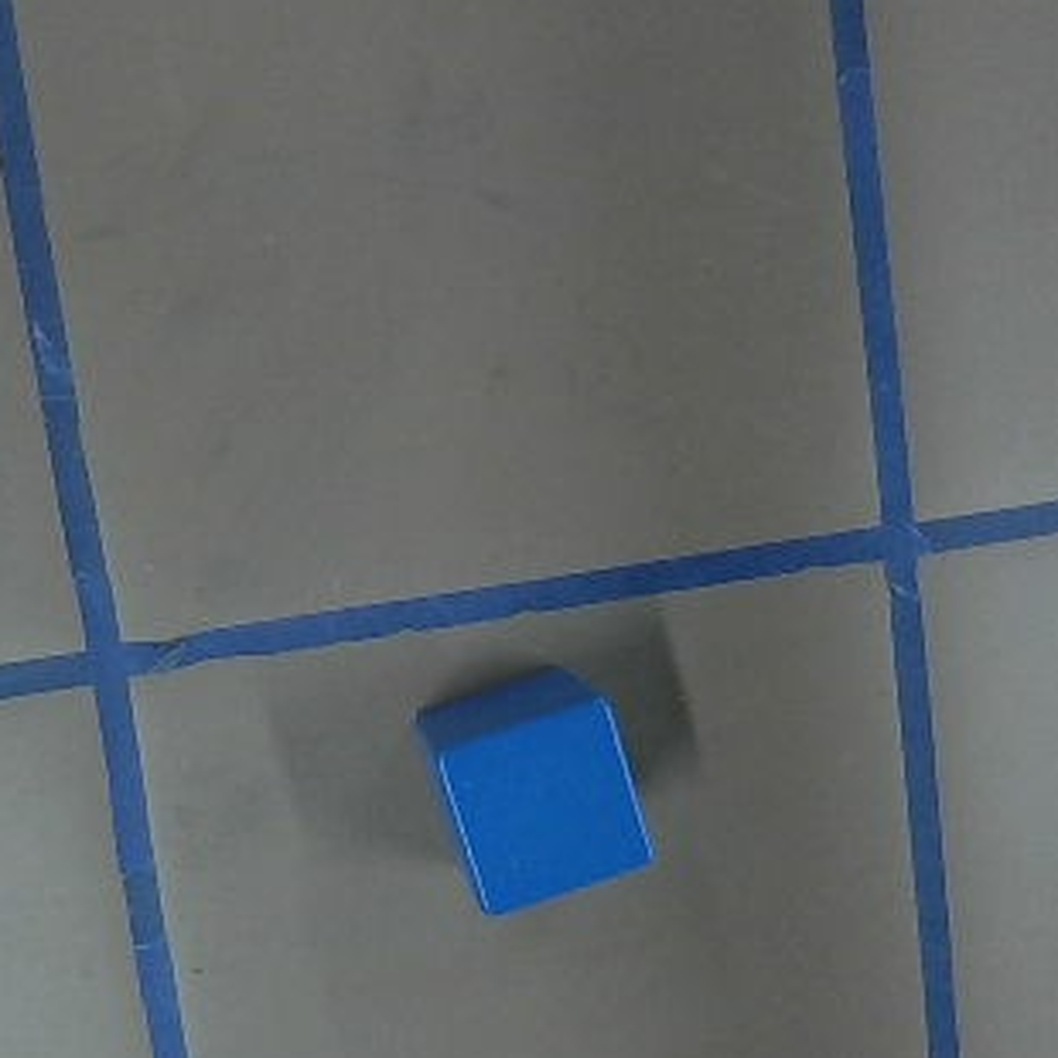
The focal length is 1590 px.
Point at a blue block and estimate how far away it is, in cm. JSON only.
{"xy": [527, 752], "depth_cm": 41.9}
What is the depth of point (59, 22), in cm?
43.0
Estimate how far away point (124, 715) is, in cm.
45.6
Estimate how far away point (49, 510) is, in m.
0.447
